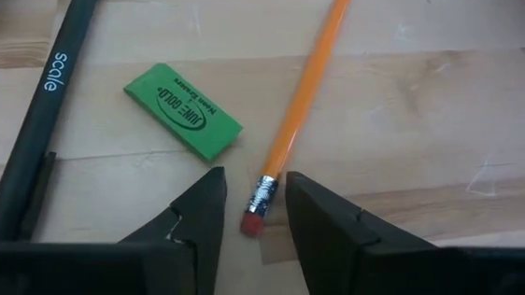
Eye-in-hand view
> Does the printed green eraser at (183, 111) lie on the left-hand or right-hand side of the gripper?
left
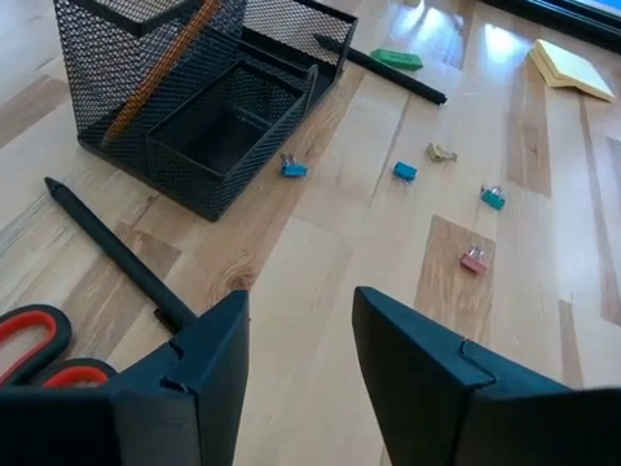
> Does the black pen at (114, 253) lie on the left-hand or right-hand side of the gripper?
left
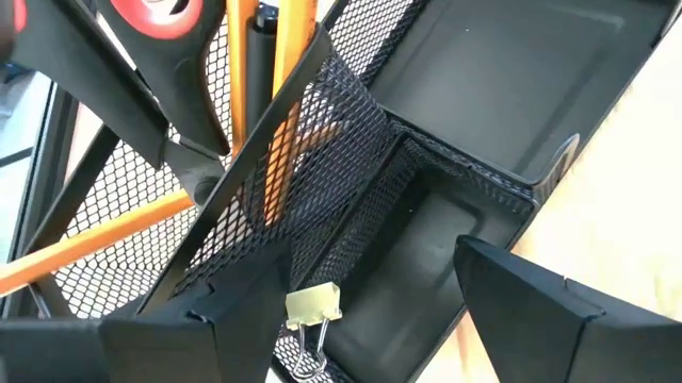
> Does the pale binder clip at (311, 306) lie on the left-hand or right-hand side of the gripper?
left
